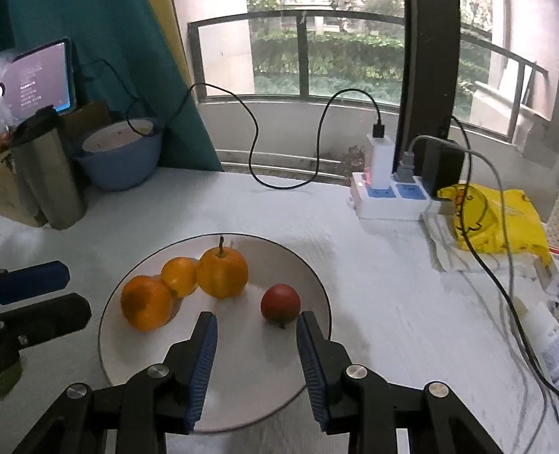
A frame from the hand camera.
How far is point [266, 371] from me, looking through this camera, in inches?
7.0 in
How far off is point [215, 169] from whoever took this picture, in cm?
43.3 cm
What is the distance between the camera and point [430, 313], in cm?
21.3 cm
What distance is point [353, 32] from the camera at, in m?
1.390 m
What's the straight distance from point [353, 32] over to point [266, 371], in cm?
185.3 cm
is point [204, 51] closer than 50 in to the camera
No
